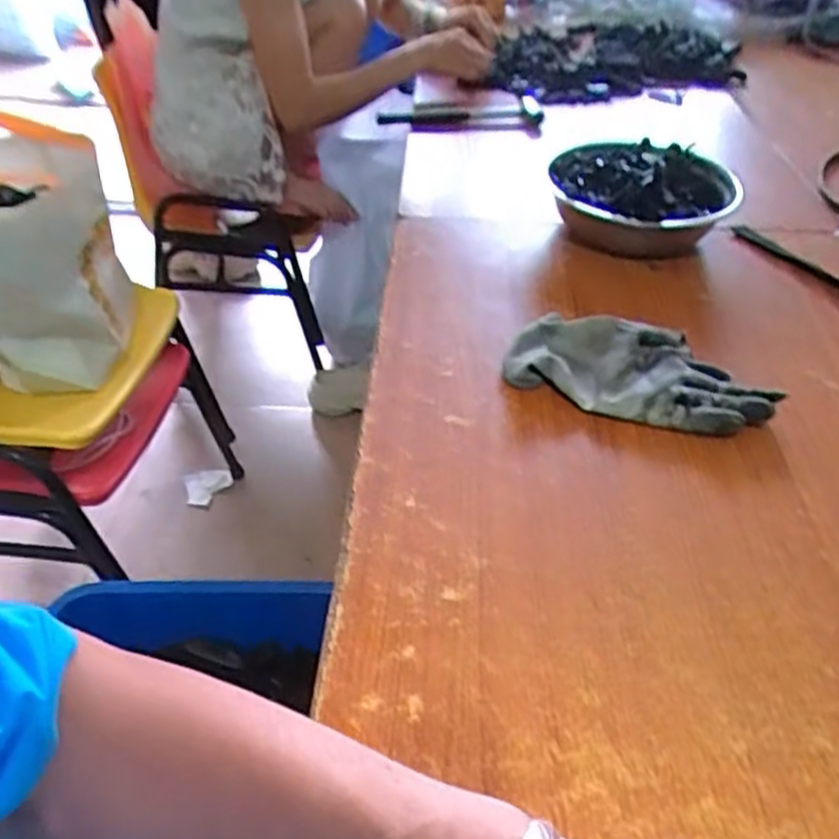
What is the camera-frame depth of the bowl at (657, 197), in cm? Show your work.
Opposite edges: (554, 197), (744, 197)
Real size parallel to the image plane ≈ 20.5 cm
Size in pixels = 744 - 554 = 190 px
Focal length ≈ 720 px
Distance = focal length · real size / size in pixels = 720 · 20.5 / 190 = 77.7 cm
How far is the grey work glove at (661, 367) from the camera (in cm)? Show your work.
Opposite edges: (513, 340), (784, 399)
Real size parallel to the image plane ≈ 22.5 cm
Size in pixels = √((784 - 513)² + (399 - 340)²) = 277 px
Distance = focal length · real size / size in pixels = 720 · 22.5 / 277 = 58.5 cm
